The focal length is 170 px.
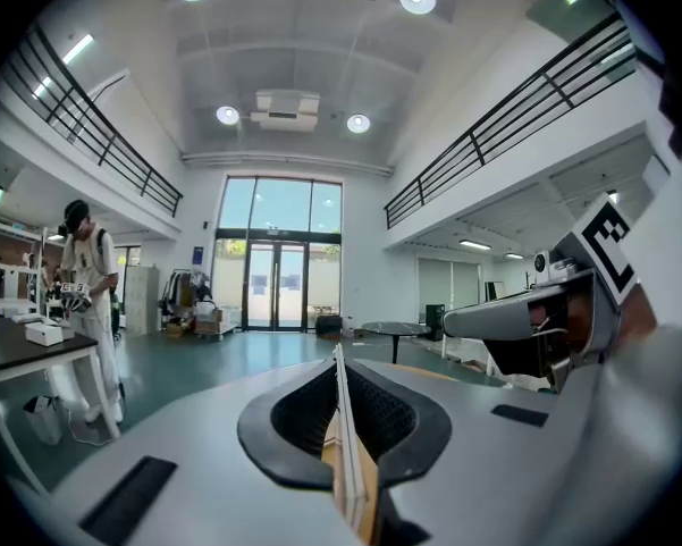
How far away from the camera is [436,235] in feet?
12.487

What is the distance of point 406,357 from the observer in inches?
109.33

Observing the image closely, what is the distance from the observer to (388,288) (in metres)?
4.452

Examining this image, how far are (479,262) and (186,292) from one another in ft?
29.125

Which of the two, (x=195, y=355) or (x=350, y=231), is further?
(x=350, y=231)

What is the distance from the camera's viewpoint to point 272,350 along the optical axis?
2782mm

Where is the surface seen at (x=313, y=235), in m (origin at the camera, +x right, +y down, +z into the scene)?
(-0.709, -0.982, 4.399)

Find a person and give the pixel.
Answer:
(86, 257)

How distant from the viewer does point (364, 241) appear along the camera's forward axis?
174.64 inches

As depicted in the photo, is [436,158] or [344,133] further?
[344,133]

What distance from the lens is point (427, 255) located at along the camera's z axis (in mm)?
4863

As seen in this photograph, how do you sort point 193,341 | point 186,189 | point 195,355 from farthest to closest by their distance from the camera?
point 186,189 → point 193,341 → point 195,355

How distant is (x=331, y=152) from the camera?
4.192 metres

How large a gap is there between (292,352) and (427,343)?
311.1cm

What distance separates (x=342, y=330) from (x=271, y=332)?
172.9cm

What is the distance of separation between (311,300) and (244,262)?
76.20 inches

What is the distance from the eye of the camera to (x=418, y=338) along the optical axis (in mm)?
4146

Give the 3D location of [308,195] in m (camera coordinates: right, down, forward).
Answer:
(-0.903, -2.144, 4.489)
